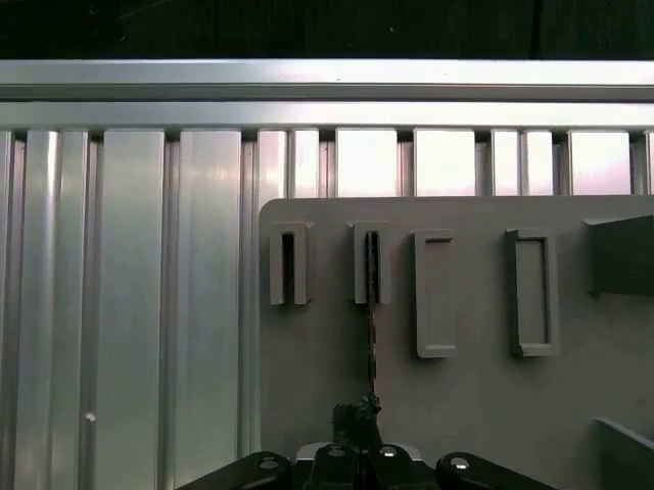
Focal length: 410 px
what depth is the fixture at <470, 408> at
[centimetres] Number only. 19.3
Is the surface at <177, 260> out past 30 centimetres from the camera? no
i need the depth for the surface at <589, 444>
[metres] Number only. 0.192
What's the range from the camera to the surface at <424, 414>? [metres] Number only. 0.193
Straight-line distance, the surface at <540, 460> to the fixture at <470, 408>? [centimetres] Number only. 4.2
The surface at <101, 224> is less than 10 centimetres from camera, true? no
